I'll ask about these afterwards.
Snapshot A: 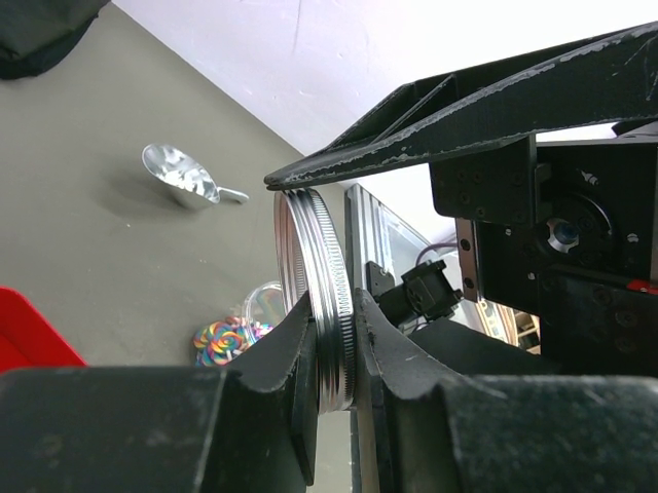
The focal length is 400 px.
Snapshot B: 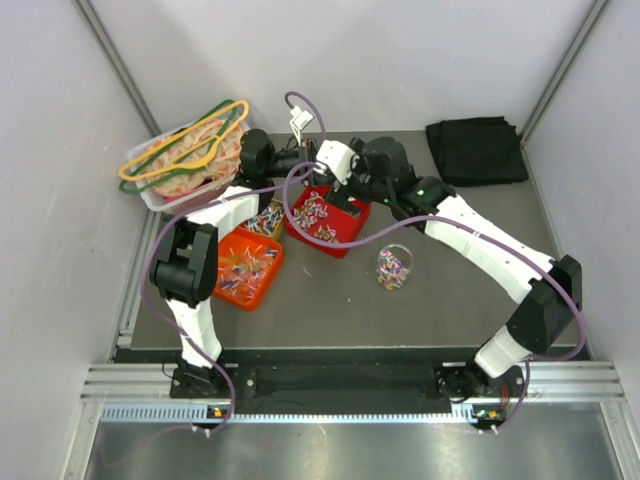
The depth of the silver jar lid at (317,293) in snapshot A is 11 centimeters.
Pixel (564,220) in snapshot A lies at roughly 15 centimeters from the camera.
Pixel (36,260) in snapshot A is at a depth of 33 centimeters.
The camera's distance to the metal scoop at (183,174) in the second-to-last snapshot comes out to 44 centimeters.
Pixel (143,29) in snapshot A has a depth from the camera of 59 centimeters.
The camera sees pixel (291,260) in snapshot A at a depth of 17 centimeters.
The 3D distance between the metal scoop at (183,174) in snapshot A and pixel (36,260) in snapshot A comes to 17 centimeters.
